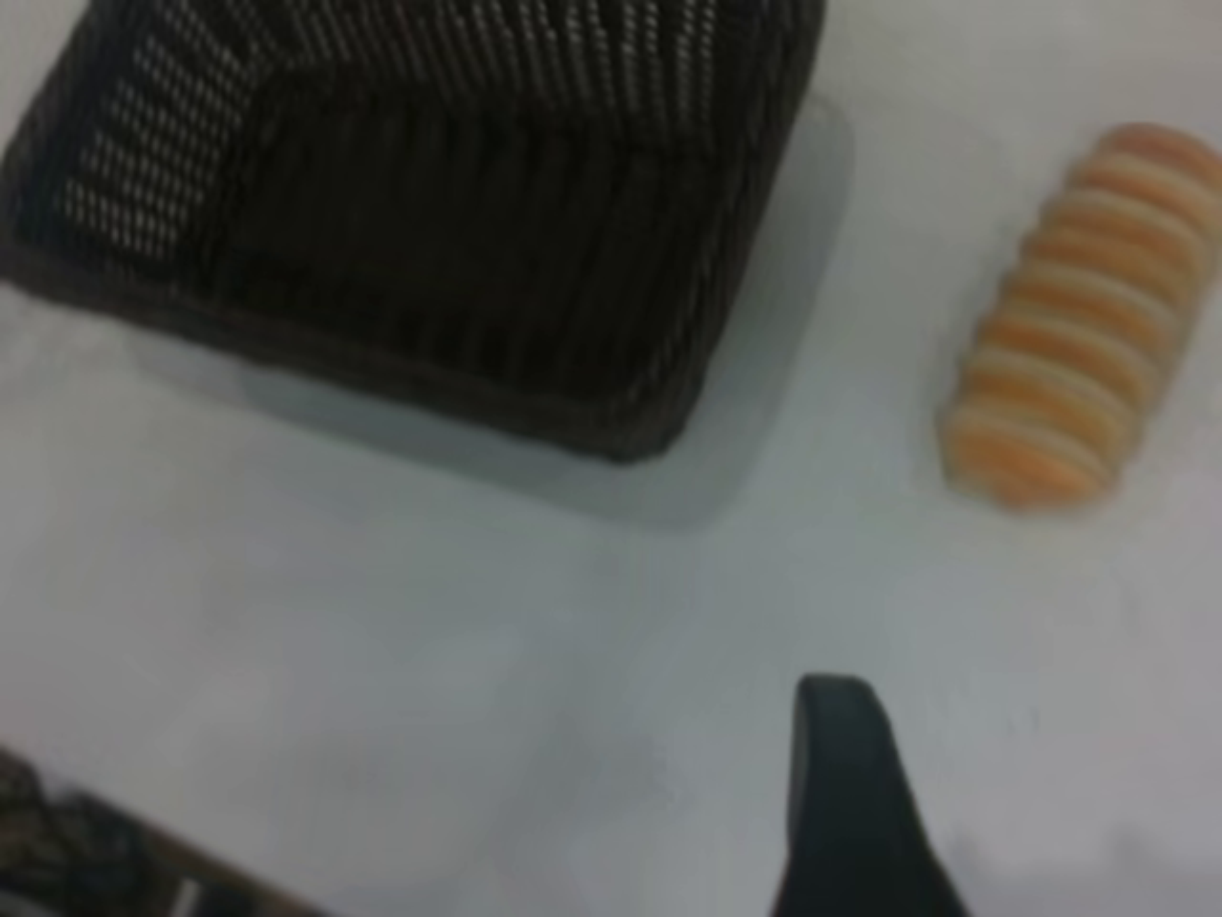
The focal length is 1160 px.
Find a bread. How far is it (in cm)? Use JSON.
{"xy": [1070, 316], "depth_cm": 38.8}
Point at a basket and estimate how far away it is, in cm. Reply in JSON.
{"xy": [440, 211], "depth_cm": 50.4}
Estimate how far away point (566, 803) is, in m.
0.421
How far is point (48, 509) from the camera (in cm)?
53.2
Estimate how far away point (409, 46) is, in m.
0.498
